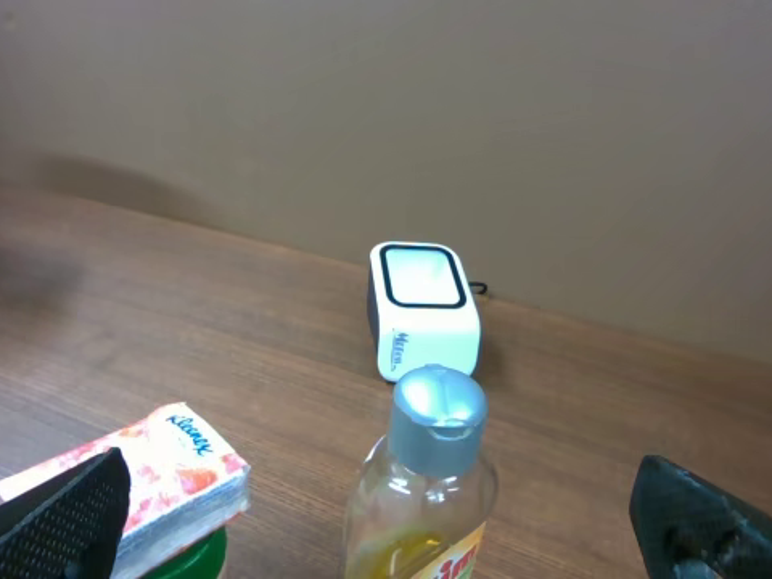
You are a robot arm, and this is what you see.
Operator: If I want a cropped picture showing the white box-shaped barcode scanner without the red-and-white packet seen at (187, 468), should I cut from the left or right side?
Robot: Left
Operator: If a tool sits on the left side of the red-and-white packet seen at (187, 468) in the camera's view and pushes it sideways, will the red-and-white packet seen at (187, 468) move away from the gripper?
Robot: No
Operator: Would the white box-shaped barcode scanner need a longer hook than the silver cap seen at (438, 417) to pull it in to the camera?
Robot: Yes
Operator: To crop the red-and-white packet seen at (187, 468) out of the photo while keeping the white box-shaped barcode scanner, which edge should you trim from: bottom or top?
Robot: Bottom
